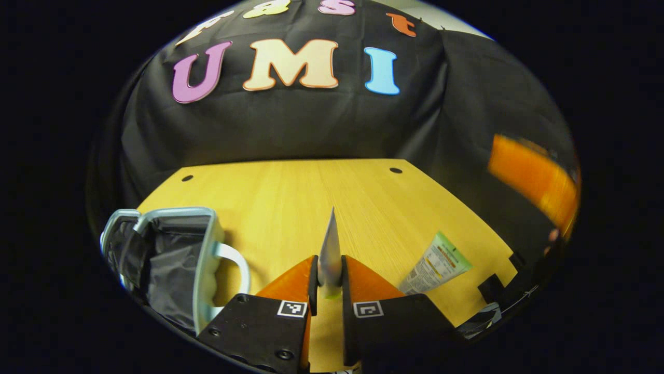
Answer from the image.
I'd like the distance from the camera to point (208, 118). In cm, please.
Maybe 44.7 cm.
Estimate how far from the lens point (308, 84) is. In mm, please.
Its depth is about 479 mm.
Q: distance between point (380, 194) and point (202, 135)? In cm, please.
Estimated: 70.6 cm.
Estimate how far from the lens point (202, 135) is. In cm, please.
Roughly 48.0 cm.
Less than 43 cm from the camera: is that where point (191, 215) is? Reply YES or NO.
YES
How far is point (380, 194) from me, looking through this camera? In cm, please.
The depth is 45.0 cm.
